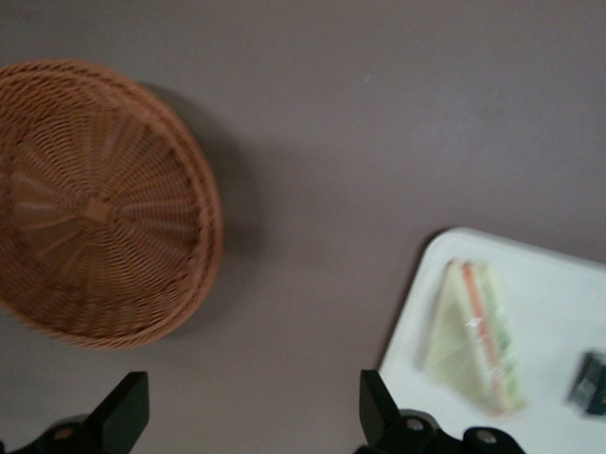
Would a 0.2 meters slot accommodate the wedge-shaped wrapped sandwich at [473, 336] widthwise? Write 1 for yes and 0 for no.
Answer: 1
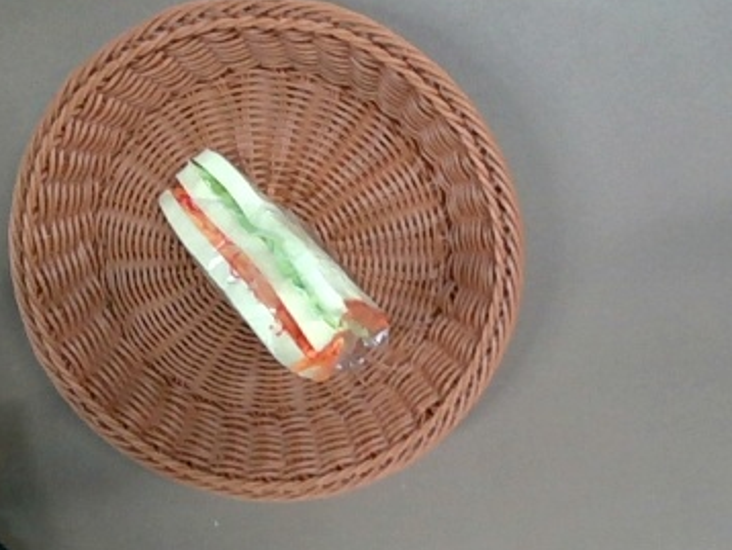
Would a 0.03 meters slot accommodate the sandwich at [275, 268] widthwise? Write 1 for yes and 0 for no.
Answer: 0
